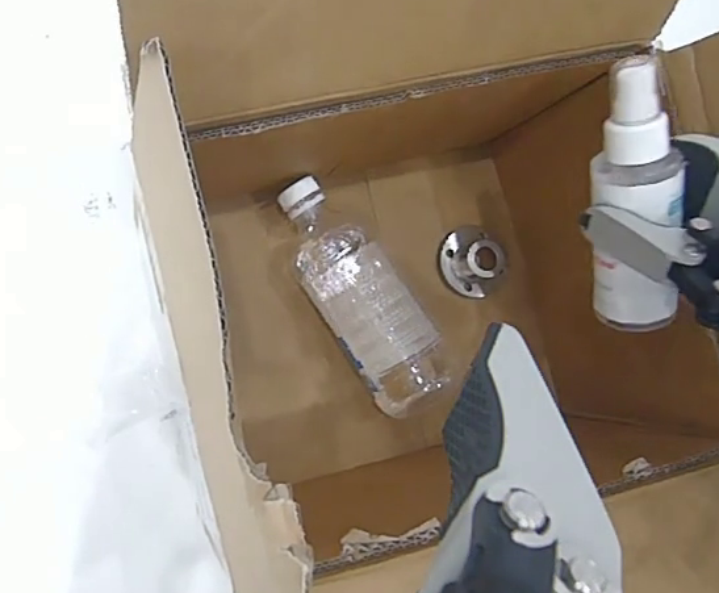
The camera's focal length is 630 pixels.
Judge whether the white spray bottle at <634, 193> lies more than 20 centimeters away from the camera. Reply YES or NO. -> YES.
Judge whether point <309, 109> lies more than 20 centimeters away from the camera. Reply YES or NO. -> YES.
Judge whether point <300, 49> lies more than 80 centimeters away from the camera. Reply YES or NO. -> NO.
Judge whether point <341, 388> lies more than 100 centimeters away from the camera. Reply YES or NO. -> NO.
